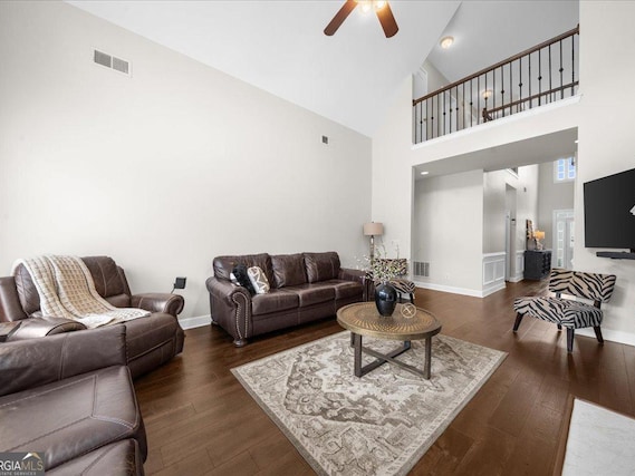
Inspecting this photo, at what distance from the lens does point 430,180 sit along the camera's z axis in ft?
19.1

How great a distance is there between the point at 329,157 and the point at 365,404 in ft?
13.7

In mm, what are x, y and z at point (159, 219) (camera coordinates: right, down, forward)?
(-1913, -233, 3233)

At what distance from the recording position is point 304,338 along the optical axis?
9.88 feet

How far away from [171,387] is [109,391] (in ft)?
3.22

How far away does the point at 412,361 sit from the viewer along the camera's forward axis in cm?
235

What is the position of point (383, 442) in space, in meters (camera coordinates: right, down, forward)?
(0.38, 1.17, 1.46)

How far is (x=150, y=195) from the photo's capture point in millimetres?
3170

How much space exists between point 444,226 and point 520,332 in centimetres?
285

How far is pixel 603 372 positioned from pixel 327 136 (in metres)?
4.78

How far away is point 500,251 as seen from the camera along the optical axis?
5742 millimetres

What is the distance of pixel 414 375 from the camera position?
2125mm

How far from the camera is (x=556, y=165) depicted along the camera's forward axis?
826cm

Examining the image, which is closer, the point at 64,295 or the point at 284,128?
the point at 64,295

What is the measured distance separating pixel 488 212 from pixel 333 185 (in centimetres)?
336

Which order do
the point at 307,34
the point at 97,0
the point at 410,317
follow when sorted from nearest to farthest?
the point at 410,317 → the point at 97,0 → the point at 307,34

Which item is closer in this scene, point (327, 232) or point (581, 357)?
point (581, 357)

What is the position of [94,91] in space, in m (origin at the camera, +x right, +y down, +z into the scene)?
(-2.36, -1.56, 2.87)

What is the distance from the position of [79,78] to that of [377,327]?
3.86m

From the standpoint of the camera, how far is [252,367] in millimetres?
2352

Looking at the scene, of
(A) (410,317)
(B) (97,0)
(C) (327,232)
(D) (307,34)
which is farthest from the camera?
(C) (327,232)

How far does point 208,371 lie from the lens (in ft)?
7.56
